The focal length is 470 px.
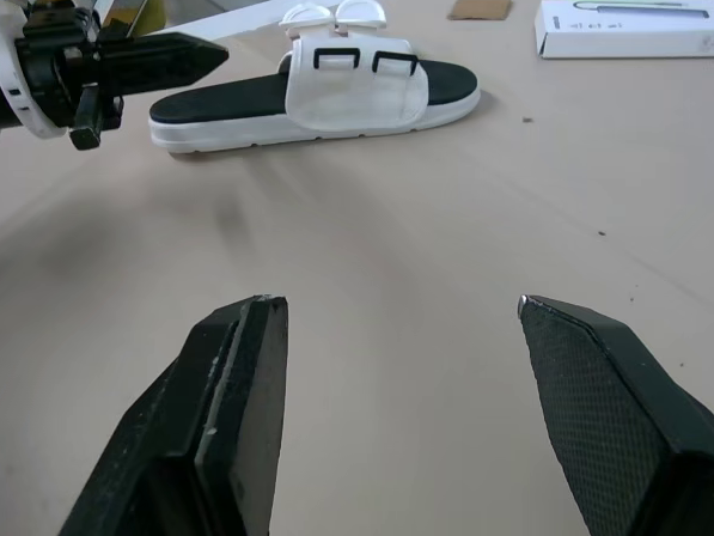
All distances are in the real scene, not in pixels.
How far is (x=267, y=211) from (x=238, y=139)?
0.081 m

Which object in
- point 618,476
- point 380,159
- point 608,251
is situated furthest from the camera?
point 380,159

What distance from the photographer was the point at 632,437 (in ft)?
0.206

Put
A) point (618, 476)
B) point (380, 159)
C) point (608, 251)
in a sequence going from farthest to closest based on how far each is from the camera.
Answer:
1. point (380, 159)
2. point (608, 251)
3. point (618, 476)

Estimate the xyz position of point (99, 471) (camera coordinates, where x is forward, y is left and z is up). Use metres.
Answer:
(0.060, 0.033, -0.026)

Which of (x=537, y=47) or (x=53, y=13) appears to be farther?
(x=537, y=47)

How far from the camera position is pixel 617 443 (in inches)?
2.58

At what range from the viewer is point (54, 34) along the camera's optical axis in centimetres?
25.8

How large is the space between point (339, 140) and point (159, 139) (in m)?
0.137

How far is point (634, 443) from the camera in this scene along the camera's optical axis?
6.2 cm

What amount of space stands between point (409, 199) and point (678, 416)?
25.5 cm

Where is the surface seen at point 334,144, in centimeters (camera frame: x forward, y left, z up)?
(36.2, 1.8, 9.6)

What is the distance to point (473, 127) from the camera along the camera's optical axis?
36.0 cm

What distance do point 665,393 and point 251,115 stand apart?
1.097 ft

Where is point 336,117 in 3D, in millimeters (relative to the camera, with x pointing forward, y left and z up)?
(342, 15, 110)

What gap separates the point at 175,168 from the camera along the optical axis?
36.6 cm

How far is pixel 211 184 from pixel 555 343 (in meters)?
0.306

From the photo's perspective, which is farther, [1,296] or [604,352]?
[1,296]

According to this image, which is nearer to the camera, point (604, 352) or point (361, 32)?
point (604, 352)

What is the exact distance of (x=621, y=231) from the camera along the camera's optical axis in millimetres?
258

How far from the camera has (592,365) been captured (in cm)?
7.2

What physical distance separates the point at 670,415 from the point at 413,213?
0.242 m

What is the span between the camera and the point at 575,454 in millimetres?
78
